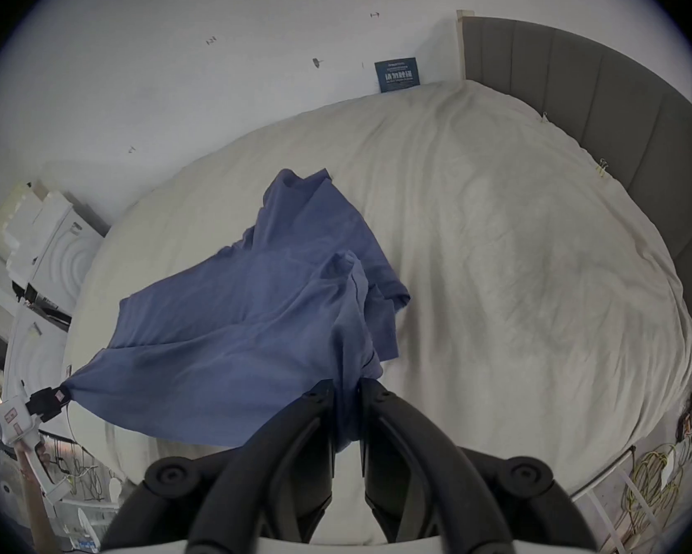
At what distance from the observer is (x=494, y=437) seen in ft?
0.55

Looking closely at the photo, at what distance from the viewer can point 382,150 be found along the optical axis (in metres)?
0.43

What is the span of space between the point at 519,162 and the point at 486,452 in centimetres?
45.3

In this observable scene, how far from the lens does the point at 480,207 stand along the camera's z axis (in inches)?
11.97

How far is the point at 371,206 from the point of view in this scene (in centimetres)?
35.5

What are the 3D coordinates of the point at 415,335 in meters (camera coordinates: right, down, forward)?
(0.076, 0.063, 0.245)

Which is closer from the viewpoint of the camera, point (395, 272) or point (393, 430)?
point (393, 430)

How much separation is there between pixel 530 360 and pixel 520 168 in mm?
330

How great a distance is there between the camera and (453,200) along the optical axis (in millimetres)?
322

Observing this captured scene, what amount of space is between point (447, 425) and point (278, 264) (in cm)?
27.4

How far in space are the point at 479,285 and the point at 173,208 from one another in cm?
85.0

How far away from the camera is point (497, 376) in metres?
0.20

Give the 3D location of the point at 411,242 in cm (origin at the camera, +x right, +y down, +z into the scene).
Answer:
(8.8, -4.6, 30.5)

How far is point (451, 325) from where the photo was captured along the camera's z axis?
0.24 meters

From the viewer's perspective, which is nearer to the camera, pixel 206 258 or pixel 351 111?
pixel 206 258

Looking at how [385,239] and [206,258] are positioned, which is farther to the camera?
[206,258]

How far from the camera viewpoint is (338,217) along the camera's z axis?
322 millimetres

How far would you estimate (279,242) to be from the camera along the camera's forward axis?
0.33 meters

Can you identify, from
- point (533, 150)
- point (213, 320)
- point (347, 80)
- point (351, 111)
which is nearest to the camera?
point (213, 320)

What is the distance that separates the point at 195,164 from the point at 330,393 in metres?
1.13

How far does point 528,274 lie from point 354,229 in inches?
9.22

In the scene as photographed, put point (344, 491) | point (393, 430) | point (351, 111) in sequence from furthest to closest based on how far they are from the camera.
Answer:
point (351, 111) > point (344, 491) > point (393, 430)

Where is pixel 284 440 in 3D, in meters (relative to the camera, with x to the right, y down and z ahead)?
(-0.019, 0.051, 0.061)
